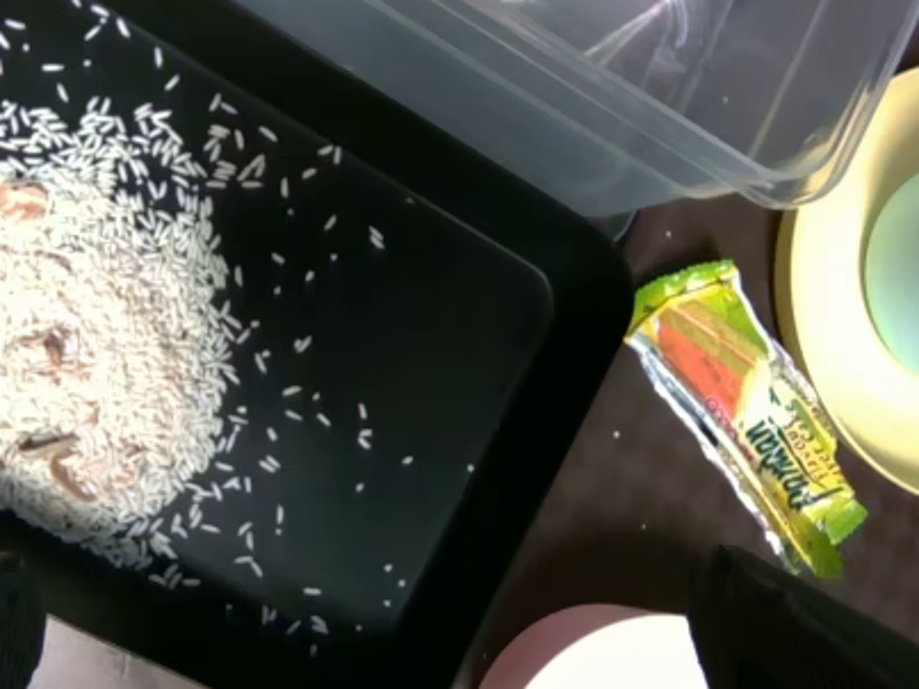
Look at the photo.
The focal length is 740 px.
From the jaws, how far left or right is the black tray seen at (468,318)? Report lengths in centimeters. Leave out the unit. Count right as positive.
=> 4.2
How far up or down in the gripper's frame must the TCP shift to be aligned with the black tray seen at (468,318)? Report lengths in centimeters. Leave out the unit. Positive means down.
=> 4.9
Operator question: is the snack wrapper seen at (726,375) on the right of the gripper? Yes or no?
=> Yes
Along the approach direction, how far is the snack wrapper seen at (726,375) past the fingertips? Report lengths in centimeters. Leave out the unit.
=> 18.7
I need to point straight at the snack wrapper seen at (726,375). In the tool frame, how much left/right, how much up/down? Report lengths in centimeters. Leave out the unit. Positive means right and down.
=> [14.8, 7.5]
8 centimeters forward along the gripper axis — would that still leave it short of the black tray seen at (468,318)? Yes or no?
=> Yes
